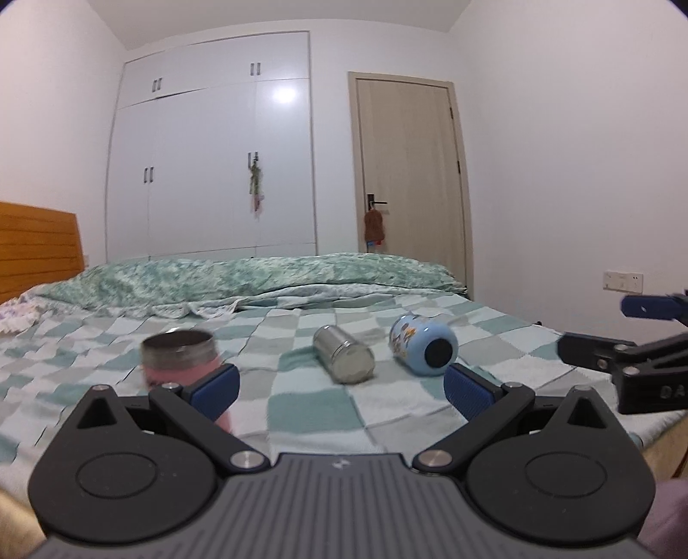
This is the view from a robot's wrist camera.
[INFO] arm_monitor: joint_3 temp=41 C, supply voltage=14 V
Give the depth of the blue cartoon cup at column 423, row 350 relative to the camera. (in cm) Reply in plain English.
=> The camera depth at the blue cartoon cup at column 423, row 350 is 43.3 cm.
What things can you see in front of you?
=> Three cups, a bed with bedding, a wardrobe, a door and a wall socket
What is the Euclidean distance between the spot at column 124, row 201 and the bunched green quilt at column 258, row 279? (in cm) Reply in plain English.
=> In the real scene, the spot at column 124, row 201 and the bunched green quilt at column 258, row 279 are separated by 182.7 cm, point to point.
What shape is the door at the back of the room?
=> The door is a tall rectangle.
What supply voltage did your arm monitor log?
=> 14 V
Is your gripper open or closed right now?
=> My gripper is open.
